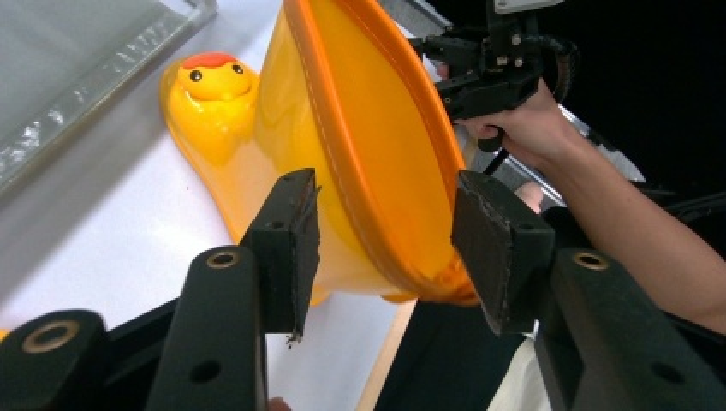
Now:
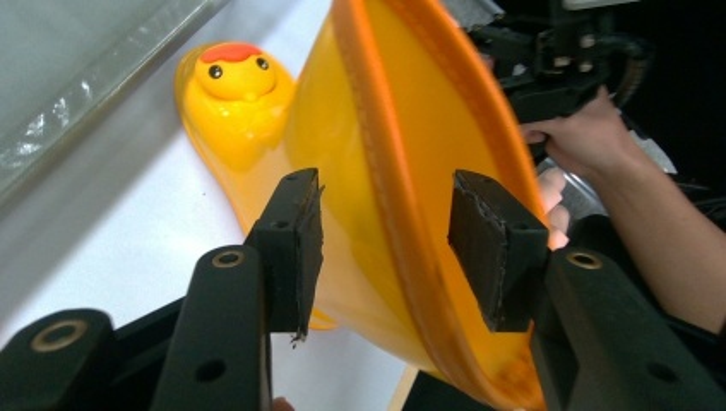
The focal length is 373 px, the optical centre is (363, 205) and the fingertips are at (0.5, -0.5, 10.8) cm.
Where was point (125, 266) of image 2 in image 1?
[116, 253]
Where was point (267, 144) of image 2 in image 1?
[241, 138]
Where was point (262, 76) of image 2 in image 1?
[238, 79]
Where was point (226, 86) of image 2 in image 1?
[205, 88]
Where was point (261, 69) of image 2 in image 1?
[236, 73]
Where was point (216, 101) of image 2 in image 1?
[196, 101]
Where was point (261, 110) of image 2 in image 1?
[237, 107]
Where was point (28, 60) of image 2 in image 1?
[26, 72]
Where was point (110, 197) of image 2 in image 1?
[101, 191]
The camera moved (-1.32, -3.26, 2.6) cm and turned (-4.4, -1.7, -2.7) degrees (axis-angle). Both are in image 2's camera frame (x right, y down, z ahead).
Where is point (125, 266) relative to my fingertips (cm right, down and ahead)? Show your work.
Match in image 1: (116, 253)
Lens distortion: small
Corrected for the turn = (116, 253) rotated by (4.4, 1.7, 2.7) degrees = (132, 212)
Disparity in y = 212 - 266 = -54 px
Pixels from centre = 212 - 205 = 7 px
Depth = (focal length · move down - pixels from centre · move ahead) / disparity = (373 · (-3.26) - 7 · 2.6) / (-54) = (-1215.98 - 18.2) / (-54) = -1234.18 / (-54) = 22.9 cm
Right of the camera = (x - centre x) · depth / focal length = (125 - 363) · 22.9 / 373 = -14.6 cm
Down from the camera = (y - centre y) · depth / focal length = (266 - 205) · 22.9 / 373 = 3.7 cm
From the fingertips = (right, down, depth) - fingertips = (-14.6, 3.7, 22.9) - (0.5, -0.5, 10.8) = (-15.1, 4.2, 12.1) cm
If I closed now, would that point be between the fingertips? no
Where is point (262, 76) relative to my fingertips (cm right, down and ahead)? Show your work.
Match in image 1: (238, 79)
Lens distortion: small
Corrected for the turn = (238, 79) rotated by (4.4, 1.7, 2.7) degrees = (253, 42)
Disparity in y = 42 - 76 = -34 px
Pixels from centre = 42 - 205 = -163 px
Depth = (focal length · move down - pixels from centre · move ahead) / disparity = (373 · (-3.26) - (-163) · 2.6) / (-34) = (-1215.98 - (-423.8)) / (-34) = -792.18 / (-34) = 23.3 cm
Right of the camera = (x - centre x) · depth / focal length = (262 - 363) · 23.3 / 373 = -6.3 cm
Down from the camera = (y - centre y) · depth / focal length = (76 - 205) · 23.3 / 373 = -8.1 cm
From the fingertips = (right, down, depth) - fingertips = (-6.3, -8.1, 23.3) - (0.5, -0.5, 10.8) = (-6.8, -7.6, 12.5) cm
If I closed now, would that point be between the fingertips? no
